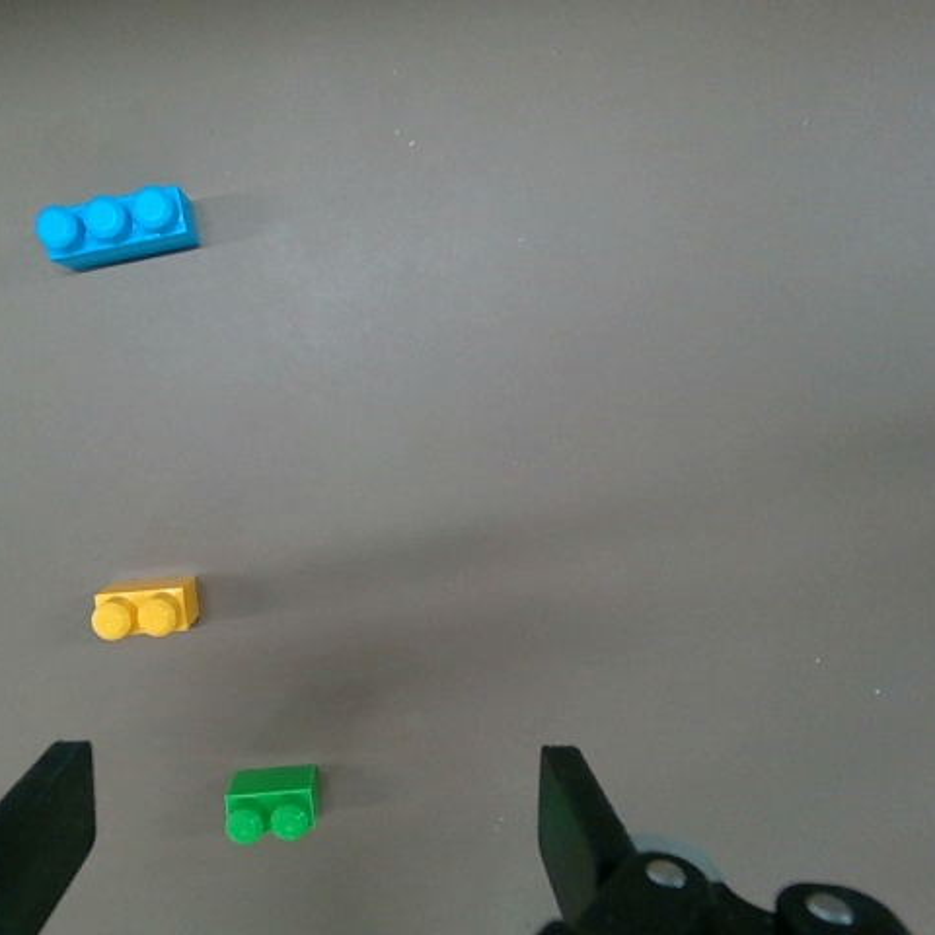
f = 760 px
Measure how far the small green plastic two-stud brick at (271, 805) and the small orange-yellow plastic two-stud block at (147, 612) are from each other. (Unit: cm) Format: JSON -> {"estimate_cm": 16.3}
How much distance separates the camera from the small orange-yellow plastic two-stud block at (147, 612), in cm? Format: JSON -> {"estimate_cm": 50.8}
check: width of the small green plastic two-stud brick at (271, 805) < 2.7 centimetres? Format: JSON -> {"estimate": false}
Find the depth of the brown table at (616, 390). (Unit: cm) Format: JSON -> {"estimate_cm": 54.2}
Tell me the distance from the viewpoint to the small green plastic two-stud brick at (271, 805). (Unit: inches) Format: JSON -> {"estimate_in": 20.8}
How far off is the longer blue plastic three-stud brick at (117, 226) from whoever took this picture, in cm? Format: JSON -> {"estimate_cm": 48.3}
